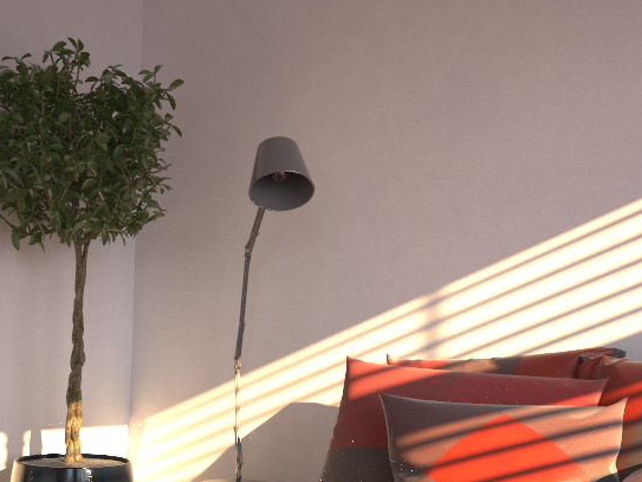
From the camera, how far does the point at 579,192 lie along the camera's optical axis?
3162 mm

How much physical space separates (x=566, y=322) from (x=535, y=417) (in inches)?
27.2

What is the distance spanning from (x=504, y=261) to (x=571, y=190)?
0.99 feet

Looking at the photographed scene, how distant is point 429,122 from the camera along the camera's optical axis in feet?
11.6

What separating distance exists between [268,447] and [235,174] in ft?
3.45

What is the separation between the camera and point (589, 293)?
10.2ft

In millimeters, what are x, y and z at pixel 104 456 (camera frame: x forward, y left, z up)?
(3888, 818, -810)

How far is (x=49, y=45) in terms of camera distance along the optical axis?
4.15 metres

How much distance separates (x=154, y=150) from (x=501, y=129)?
52.5 inches

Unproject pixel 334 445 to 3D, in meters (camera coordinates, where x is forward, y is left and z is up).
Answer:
(2.81, -0.04, -0.56)

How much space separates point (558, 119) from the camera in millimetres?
3233

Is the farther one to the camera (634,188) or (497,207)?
(497,207)

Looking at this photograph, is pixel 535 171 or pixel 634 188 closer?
pixel 634 188

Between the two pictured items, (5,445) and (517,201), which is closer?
(517,201)

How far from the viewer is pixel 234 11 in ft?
13.7

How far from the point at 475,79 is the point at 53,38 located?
171 centimetres

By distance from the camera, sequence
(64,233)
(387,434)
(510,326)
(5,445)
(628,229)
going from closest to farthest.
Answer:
(387,434), (628,229), (510,326), (64,233), (5,445)

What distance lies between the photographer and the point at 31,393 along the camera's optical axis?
4004mm

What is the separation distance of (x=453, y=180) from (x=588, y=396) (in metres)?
1.01

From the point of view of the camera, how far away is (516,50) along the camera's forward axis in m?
3.35

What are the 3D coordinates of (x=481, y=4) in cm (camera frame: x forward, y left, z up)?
(345, -51, 75)

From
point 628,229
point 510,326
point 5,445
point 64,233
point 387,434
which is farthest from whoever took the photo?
point 5,445

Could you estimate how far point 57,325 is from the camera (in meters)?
4.11
